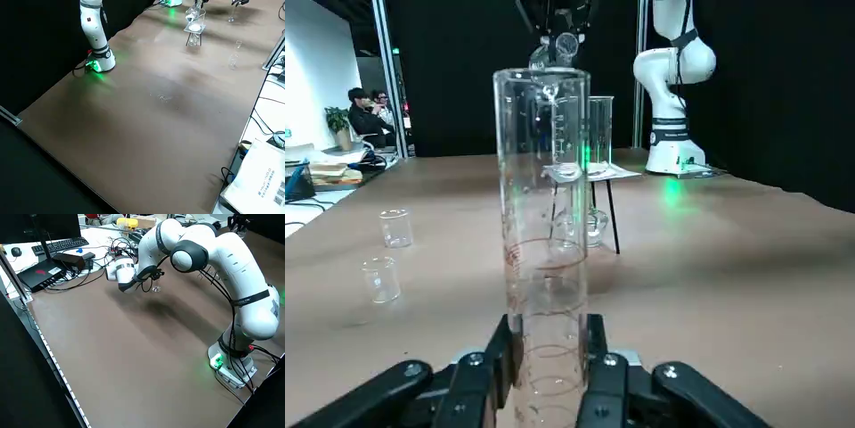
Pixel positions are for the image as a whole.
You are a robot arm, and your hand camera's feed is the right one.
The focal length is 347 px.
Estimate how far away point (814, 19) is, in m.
0.810
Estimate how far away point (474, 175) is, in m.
1.208
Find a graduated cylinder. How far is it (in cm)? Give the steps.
Location: (545, 223)
Endpoints: (503, 247), (587, 247)
Size in pixels = 587 - 503 = 84 px
Physical size ≈ 2.8 cm
Depth = focal length × physical size / size in pixels = 347 × 2.8 / 84 = 11.6 cm
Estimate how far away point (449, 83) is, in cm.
150.1
